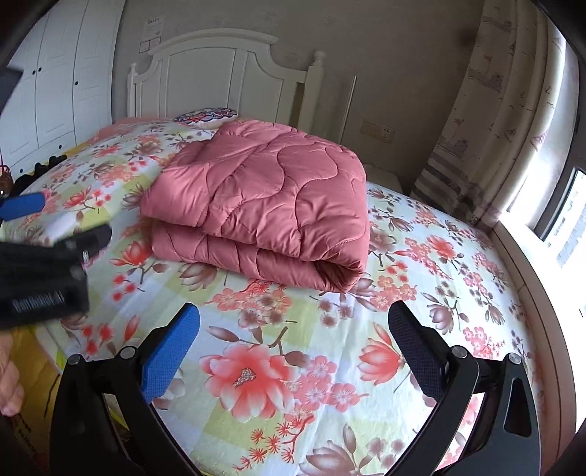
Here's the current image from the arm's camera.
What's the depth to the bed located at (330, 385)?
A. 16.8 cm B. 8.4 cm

A

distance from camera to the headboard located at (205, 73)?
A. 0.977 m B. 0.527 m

A

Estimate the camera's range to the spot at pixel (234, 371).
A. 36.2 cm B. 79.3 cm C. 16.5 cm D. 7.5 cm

C

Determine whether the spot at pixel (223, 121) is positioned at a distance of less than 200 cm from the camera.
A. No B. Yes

B

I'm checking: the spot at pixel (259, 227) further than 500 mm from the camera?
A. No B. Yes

A

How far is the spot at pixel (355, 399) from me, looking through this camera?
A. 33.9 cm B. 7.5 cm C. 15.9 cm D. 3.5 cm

C

